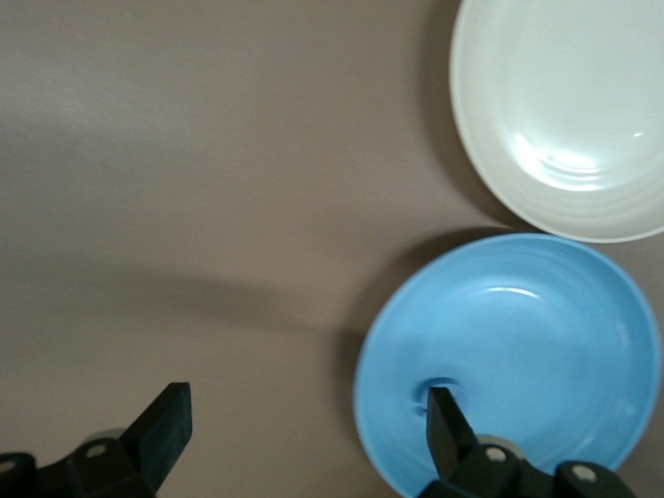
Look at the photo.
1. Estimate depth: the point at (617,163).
0.253m
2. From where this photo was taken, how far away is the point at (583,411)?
0.278m
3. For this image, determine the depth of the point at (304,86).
0.236m
